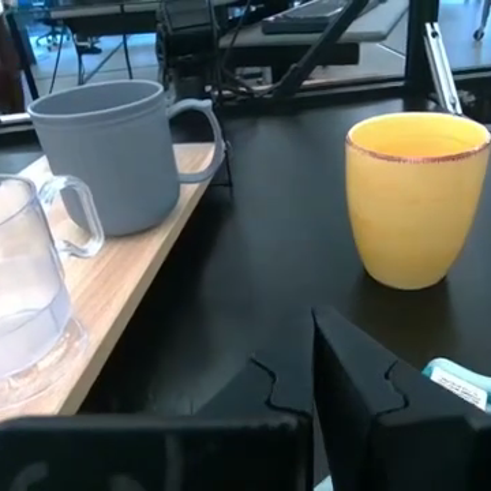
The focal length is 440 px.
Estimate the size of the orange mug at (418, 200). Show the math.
Physical size ≈ 12.4 cm
Edge pixels: (418, 112), (418, 288)
Size in the image = 288 - 112 = 176 px
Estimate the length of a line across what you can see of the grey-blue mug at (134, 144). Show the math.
Physical size ≈ 10.9 cm
Edge pixels: (109, 82), (163, 217)
Size in the image = √((163 - 109)² + (217 - 82)²) = 145 px
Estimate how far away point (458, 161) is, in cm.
24.7
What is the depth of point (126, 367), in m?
0.279
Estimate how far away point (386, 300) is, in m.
0.312
